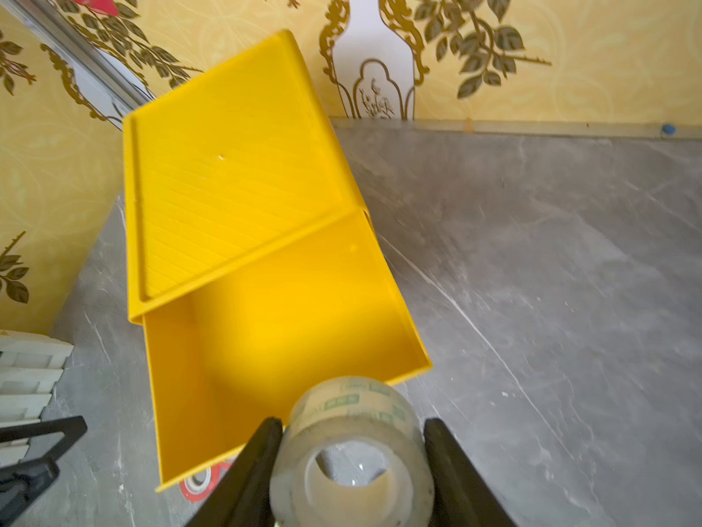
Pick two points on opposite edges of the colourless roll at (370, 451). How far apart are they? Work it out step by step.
True span ~ 3.5 cm
Edge pixels: (278, 451), (424, 451)
Span in the image = 424 - 278 = 146 px
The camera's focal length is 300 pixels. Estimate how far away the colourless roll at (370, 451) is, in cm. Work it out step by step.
Depth = focal length * true span / span in the image = 300 * 3.5 / 146 = 7.2 cm
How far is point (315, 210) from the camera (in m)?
0.206
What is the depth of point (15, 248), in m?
0.515
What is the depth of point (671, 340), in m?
0.316
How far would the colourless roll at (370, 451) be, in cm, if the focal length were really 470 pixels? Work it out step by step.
Depth = focal length * true span / span in the image = 470 * 3.5 / 146 = 11.3 cm
